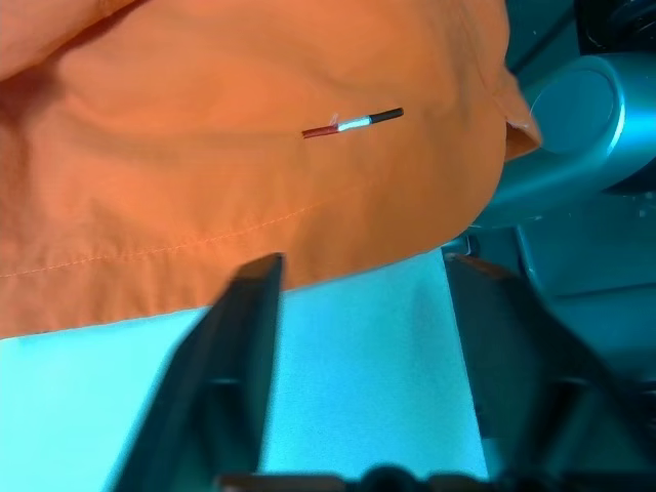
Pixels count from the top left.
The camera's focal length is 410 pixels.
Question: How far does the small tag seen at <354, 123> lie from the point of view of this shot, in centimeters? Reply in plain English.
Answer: The estimated depth of the small tag seen at <354, 123> from the camera is 14.9 cm.

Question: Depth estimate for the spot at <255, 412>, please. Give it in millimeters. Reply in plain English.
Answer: The camera sees the spot at <255, 412> at a depth of 71 mm.

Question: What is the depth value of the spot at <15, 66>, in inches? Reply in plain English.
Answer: The spot at <15, 66> has a depth from the camera of 6.1 in.

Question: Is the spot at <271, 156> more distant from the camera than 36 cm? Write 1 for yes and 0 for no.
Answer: 0

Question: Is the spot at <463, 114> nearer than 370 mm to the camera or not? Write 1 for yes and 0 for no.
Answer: 1

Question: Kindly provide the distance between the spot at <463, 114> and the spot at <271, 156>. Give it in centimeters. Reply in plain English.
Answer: A straight line from the spot at <463, 114> to the spot at <271, 156> would be 7.5 cm long.

